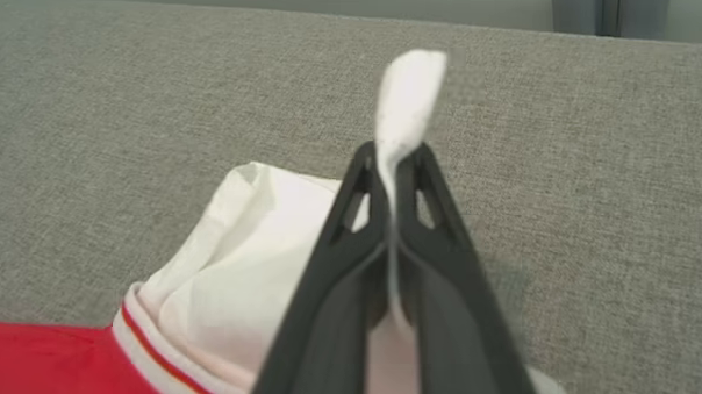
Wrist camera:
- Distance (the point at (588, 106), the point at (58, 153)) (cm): 21.6
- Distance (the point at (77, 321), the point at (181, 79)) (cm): 11.3
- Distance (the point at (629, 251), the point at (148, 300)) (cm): 13.7
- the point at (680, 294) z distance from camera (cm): 15.3
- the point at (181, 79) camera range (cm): 26.1
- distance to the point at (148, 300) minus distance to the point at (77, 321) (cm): -2.7
